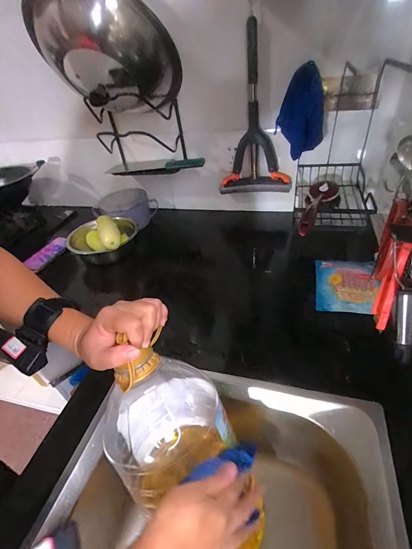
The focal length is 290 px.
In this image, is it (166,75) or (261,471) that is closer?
(261,471)

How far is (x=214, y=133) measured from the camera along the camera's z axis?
79.2 cm

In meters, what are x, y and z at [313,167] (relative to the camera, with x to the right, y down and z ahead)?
(0.285, -0.285, 0.764)

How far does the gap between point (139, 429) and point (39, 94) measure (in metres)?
0.964

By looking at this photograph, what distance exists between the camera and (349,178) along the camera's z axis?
775 millimetres

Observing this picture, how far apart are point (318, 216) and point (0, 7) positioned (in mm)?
990

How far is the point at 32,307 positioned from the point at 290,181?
2.252 feet

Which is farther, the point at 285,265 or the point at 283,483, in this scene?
the point at 285,265

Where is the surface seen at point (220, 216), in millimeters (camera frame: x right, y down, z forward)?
(48, -191, 939)

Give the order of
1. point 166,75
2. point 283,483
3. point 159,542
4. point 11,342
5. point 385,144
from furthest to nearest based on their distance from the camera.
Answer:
point 385,144 → point 166,75 → point 283,483 → point 11,342 → point 159,542

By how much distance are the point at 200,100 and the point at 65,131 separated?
44.7 centimetres

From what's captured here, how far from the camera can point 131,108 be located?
73.3 cm

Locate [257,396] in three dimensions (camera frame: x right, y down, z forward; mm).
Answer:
(79, 186, 438)

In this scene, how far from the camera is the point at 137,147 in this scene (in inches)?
33.43

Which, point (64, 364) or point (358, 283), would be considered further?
point (64, 364)

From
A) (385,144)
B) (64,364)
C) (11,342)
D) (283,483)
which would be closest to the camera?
(11,342)

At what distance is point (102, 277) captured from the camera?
29.45 inches

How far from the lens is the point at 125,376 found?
13.46 inches

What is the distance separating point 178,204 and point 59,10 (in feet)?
1.721

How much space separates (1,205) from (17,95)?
34.5 centimetres

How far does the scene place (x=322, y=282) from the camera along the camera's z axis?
594 mm

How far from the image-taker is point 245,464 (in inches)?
13.76

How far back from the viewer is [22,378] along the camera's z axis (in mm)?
1223
